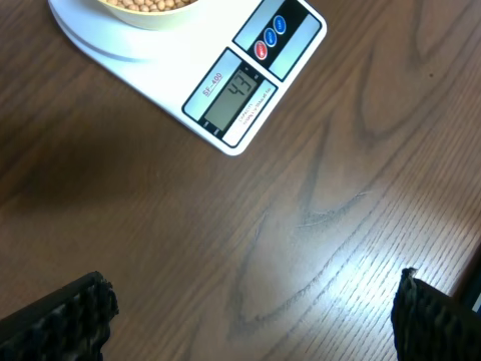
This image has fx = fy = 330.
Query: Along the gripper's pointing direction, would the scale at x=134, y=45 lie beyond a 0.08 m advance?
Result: Yes.
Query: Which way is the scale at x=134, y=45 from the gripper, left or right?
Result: left
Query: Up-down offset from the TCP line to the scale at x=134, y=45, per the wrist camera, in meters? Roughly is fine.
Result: up 0.06
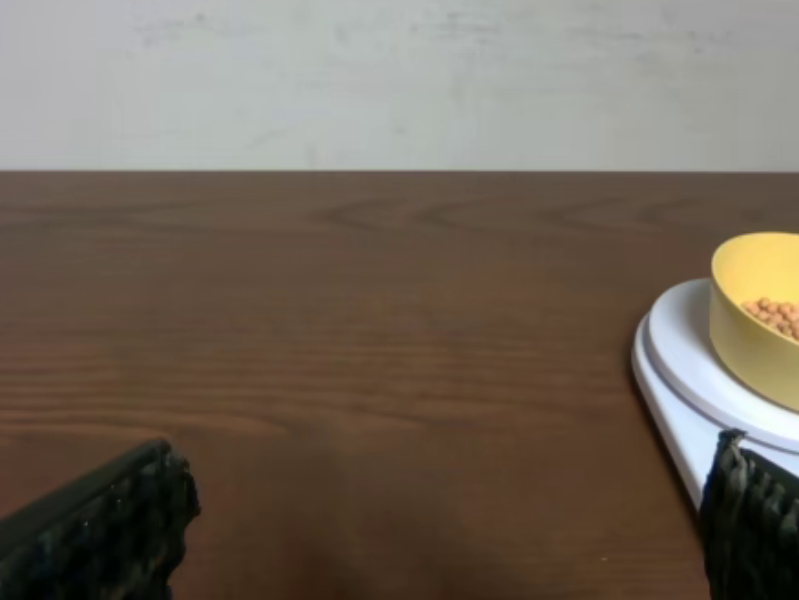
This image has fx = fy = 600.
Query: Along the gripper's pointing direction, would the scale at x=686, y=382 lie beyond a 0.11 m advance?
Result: Yes.
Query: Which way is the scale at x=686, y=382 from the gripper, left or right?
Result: right
